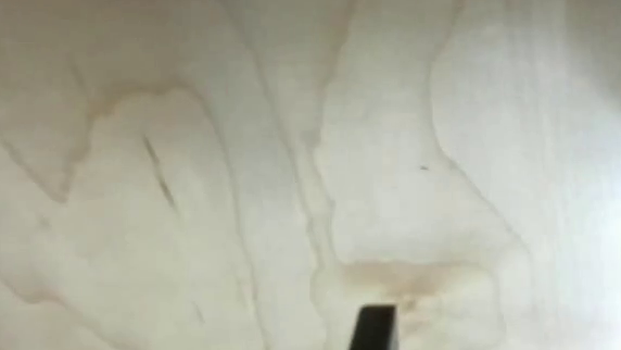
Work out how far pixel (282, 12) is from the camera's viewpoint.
Around 17.6 cm
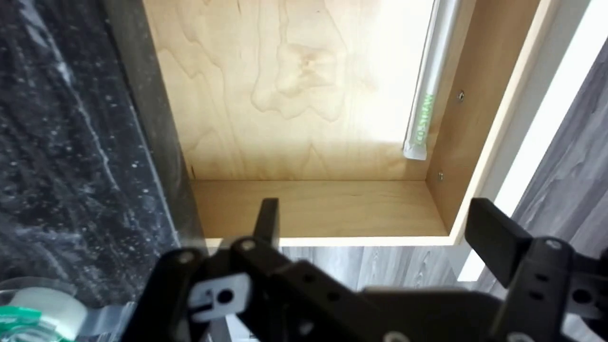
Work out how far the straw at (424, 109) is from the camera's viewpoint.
Around 31.2 cm
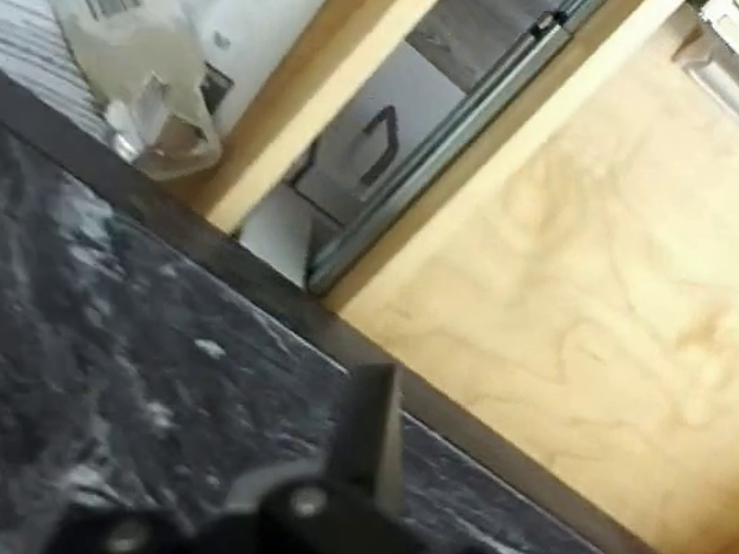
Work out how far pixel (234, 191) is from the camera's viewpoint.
Around 45.4 cm
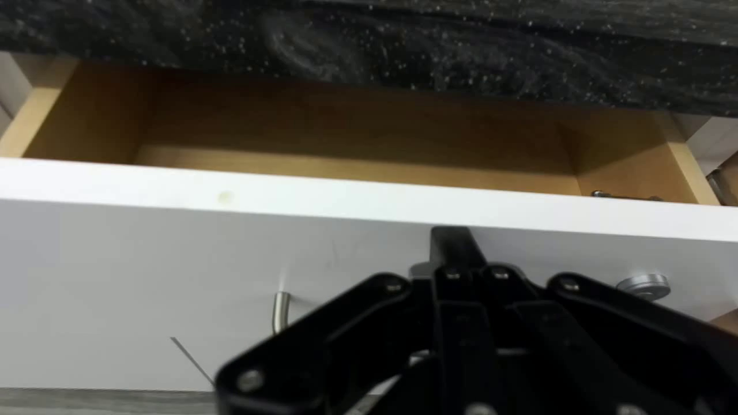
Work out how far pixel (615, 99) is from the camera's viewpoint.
Around 20.1 cm
